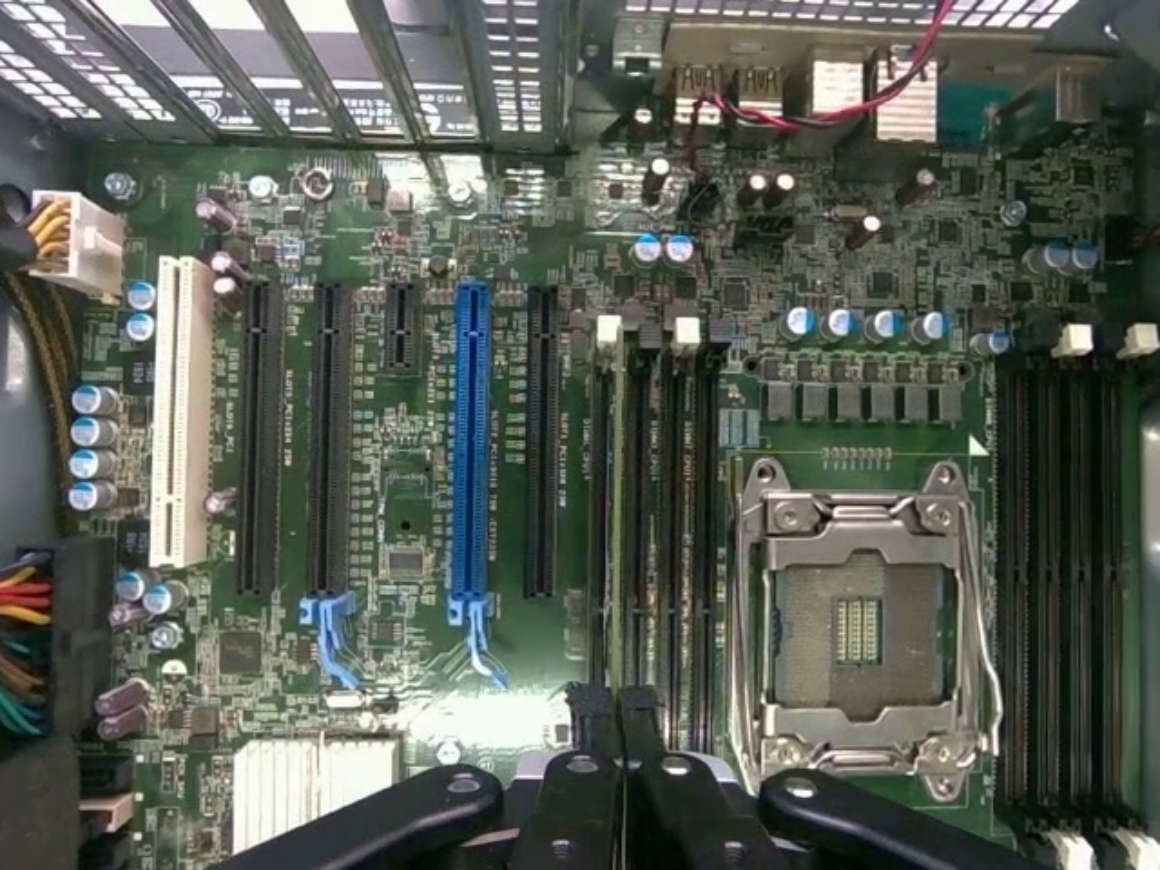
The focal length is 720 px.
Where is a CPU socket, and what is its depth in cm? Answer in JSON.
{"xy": [860, 651], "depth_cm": 21.2}
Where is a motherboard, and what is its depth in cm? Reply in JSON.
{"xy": [613, 415], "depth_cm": 21.1}
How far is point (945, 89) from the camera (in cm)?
20.6
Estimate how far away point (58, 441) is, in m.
0.20
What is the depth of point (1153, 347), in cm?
20.2
